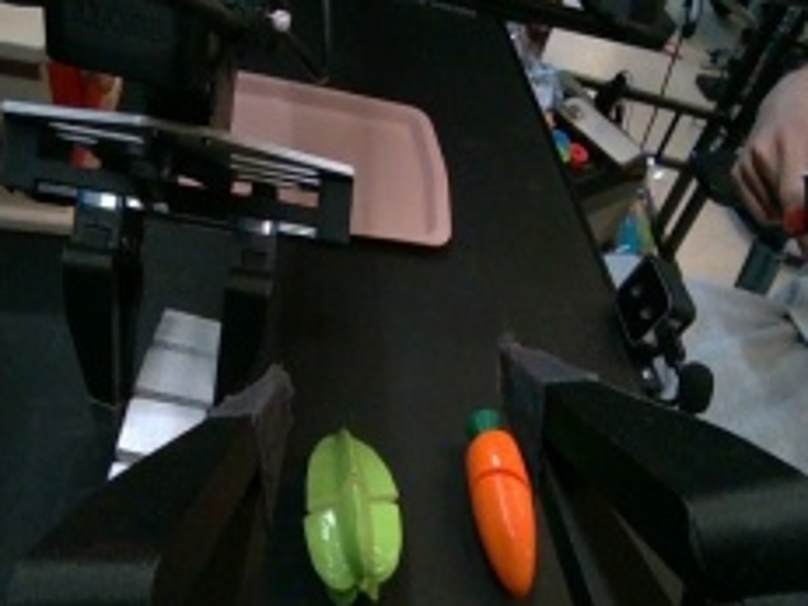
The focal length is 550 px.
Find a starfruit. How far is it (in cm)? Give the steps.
Pixel: (351, 527)
Endpoints: (306, 516), (400, 516)
Size in the image = 400 − 306 = 94 px
Actual size ≈ 4.7 cm
Distance from the camera = focal length × actual size / size in the image = 550 × 4.7 / 94 = 27.5 cm
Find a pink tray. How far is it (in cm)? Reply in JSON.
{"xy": [400, 194], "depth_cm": 47.9}
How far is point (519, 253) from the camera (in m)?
0.475
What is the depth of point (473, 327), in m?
0.418
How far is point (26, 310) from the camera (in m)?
0.343
